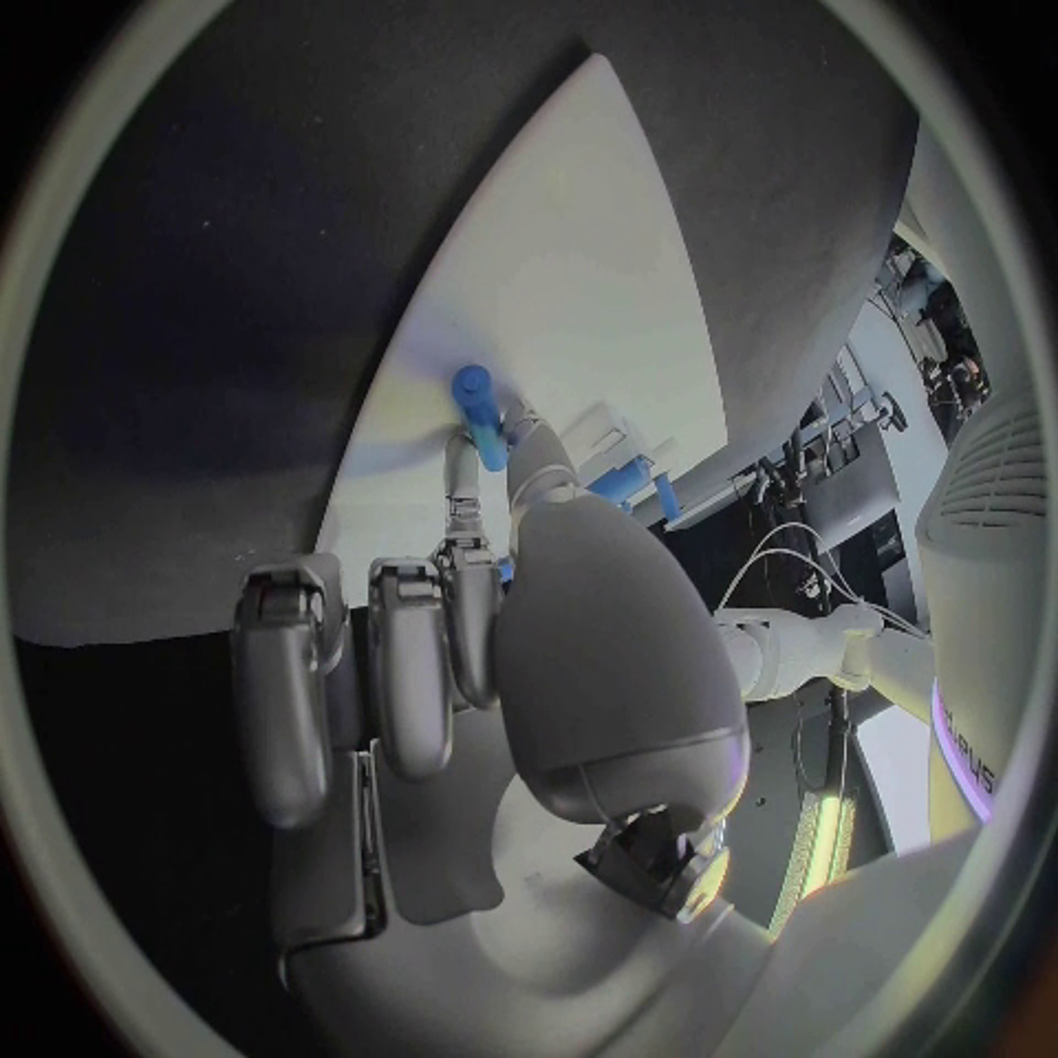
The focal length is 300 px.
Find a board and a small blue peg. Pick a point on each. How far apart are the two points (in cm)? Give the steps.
Board: pixel (574, 245), depth ≈ 7.3 cm
Small blue peg: pixel (474, 395), depth ≈ 10.1 cm
Gap in the image plane ≈ 4.4 cm
Depth gap = 10.1 - 7.3 = 2.8 cm
Distance = sqrt(gap in the image plane^2 + depth gap^2) = sqrt(4.4^2 + 2.8^2) = 5.2 cm
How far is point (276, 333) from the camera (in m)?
0.060
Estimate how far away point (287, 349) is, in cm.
6.6
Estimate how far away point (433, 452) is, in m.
0.136
